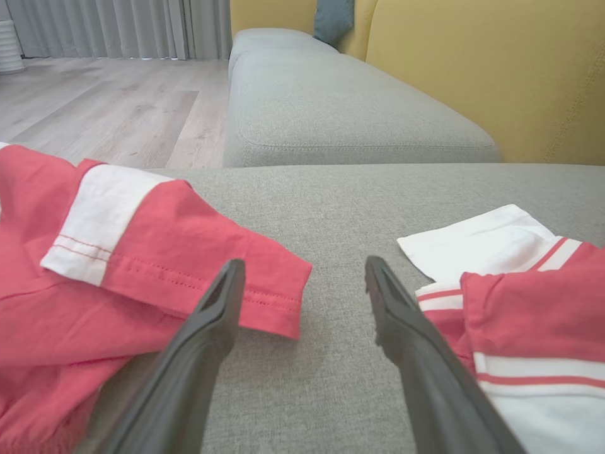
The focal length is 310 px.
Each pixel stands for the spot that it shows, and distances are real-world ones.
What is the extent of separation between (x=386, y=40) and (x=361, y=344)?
135.9 cm

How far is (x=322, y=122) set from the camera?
0.586 meters

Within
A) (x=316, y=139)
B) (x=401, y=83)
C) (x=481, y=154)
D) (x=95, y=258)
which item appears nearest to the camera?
(x=95, y=258)

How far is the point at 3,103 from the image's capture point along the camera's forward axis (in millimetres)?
1739

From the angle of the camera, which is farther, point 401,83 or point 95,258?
point 401,83

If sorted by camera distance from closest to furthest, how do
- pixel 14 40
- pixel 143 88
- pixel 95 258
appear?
pixel 95 258 < pixel 143 88 < pixel 14 40

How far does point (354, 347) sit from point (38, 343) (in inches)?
5.94

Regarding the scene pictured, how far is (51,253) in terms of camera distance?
14.1cm

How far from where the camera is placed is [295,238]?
25.0cm

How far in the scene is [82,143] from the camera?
1331 mm

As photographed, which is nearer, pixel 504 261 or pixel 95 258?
pixel 95 258

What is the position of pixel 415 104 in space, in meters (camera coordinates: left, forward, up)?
(-0.260, 0.712, 0.281)

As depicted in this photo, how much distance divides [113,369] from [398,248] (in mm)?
201

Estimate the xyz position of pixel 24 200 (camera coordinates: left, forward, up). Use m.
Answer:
(0.169, 0.182, 0.016)

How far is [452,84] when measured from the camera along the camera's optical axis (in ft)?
2.738

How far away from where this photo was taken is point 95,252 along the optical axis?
0.474ft

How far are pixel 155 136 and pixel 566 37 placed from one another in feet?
4.784

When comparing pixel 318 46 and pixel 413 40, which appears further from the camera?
pixel 318 46

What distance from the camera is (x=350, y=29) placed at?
158.2 centimetres

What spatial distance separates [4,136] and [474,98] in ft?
6.118

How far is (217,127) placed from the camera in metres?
1.581

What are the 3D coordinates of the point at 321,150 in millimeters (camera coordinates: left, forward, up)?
(-33, 551, 135)

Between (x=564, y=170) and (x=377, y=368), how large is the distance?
0.443 meters
